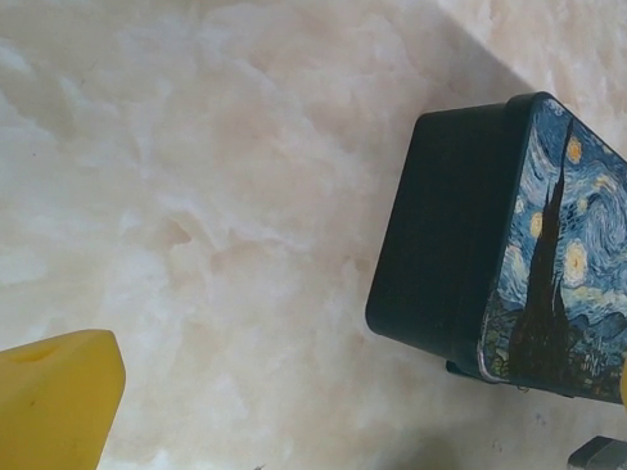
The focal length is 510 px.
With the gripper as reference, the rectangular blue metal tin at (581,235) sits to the right.
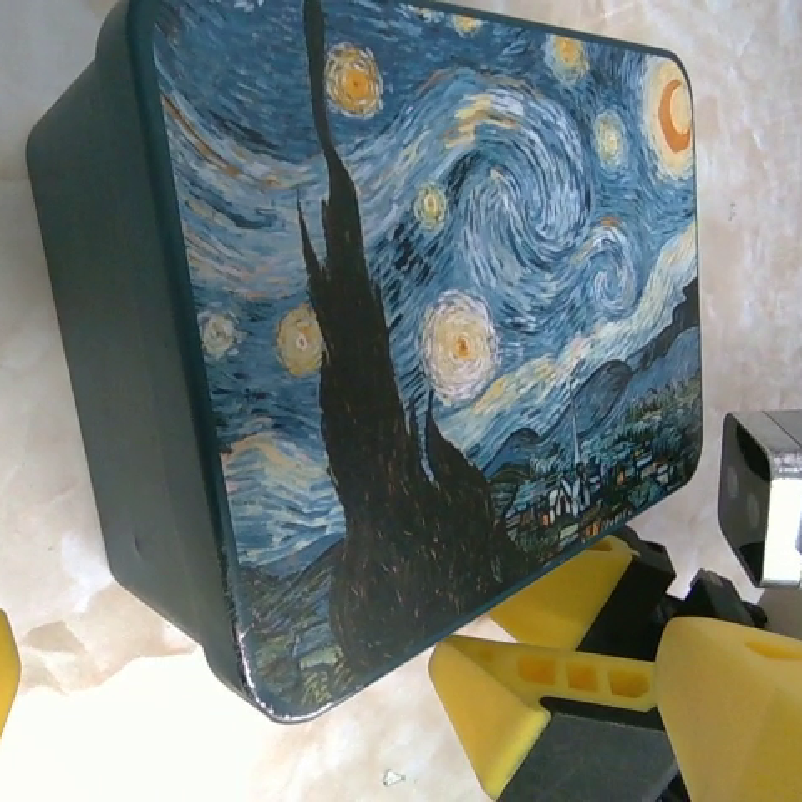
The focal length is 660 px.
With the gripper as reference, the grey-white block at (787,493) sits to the right.
